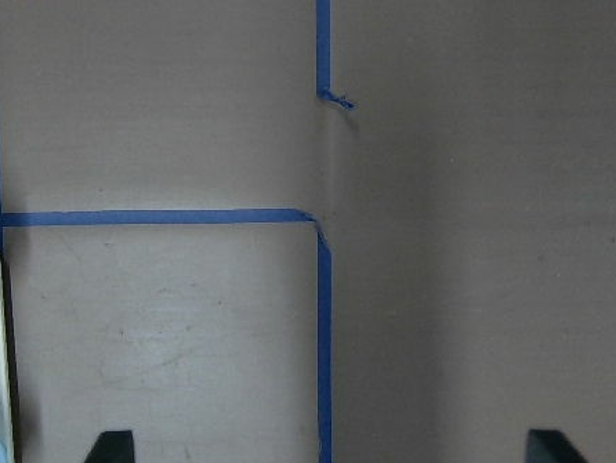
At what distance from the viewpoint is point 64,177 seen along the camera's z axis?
0.46 metres

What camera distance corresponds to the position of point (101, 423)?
48.2 cm

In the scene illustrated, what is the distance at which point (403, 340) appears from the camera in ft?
1.58

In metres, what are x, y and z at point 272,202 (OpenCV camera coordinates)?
(-0.026, -0.021, 0.465)

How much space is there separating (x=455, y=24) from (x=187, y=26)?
189mm

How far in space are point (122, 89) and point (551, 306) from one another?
0.35m

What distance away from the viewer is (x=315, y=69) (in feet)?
1.49

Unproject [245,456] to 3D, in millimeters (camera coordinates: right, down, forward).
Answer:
(-48, 170, 489)

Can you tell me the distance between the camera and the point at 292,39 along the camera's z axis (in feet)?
1.48

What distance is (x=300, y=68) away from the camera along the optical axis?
1.486 feet

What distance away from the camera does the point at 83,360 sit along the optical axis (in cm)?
47.6

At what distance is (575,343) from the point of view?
0.49 m

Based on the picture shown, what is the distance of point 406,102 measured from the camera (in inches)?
18.08

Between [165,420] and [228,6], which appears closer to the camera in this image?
[228,6]

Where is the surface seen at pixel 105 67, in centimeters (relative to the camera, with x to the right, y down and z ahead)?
(-14.4, -11.7, 44.8)

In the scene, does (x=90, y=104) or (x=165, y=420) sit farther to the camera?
(x=165, y=420)

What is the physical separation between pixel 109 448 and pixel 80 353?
1.201 ft

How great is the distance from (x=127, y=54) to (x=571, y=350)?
0.39 meters

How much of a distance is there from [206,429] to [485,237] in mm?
252

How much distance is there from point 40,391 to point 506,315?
0.35 m
